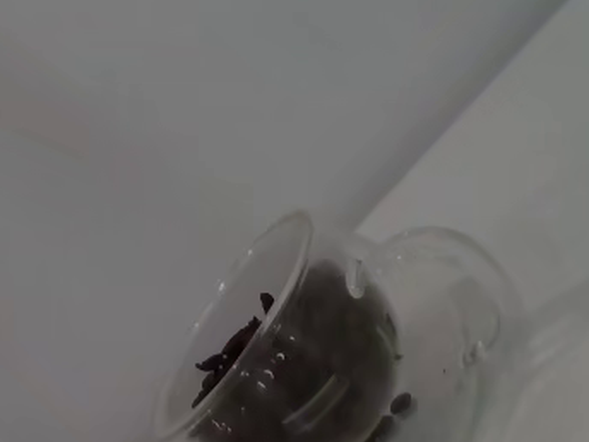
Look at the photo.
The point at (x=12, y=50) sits 52.8 cm from the camera.
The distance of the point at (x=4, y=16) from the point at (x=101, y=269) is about 15.4 cm.
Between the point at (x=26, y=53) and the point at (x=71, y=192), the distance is 8.2 cm.
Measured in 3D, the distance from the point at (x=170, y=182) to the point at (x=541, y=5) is 21.0 cm.
